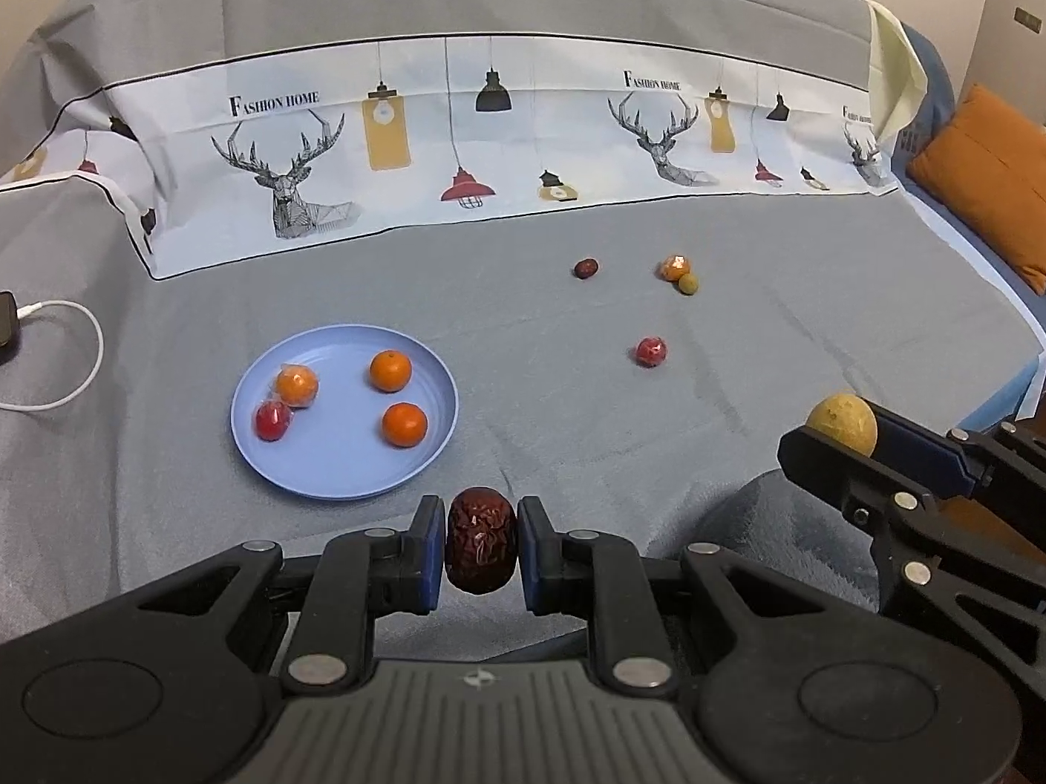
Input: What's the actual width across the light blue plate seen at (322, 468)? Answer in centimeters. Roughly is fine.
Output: 20 centimeters.
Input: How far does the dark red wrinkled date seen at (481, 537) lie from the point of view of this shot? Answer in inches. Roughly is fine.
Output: 5 inches.
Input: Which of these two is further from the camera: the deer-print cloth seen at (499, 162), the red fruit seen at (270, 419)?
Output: The deer-print cloth.
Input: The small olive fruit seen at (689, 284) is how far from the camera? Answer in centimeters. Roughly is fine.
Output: 66 centimeters.
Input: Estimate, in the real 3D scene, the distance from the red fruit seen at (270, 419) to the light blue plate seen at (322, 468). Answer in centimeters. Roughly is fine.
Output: 6 centimeters.
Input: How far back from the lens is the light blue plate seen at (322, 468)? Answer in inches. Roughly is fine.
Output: 18 inches.
